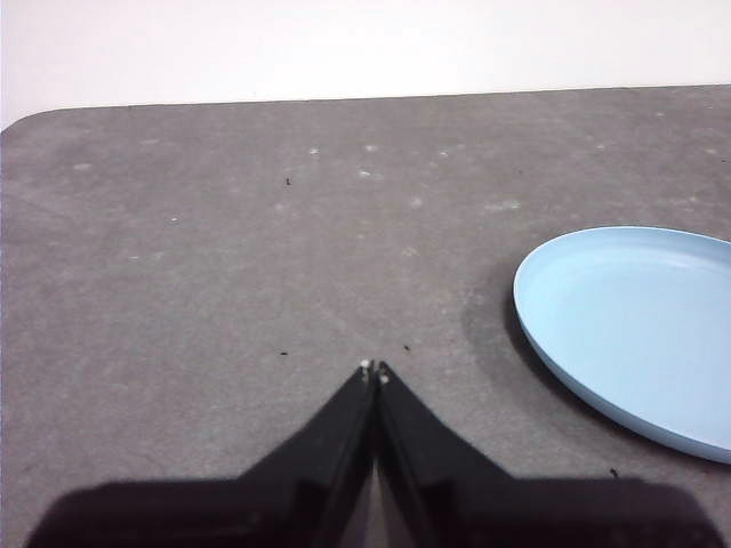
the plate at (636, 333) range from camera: 31.3cm
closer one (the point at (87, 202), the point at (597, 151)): The point at (87, 202)
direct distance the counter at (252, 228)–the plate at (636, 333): 29.0cm
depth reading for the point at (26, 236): 41.3cm
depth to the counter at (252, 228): 42.5cm
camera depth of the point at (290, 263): 38.3cm
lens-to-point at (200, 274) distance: 37.1cm
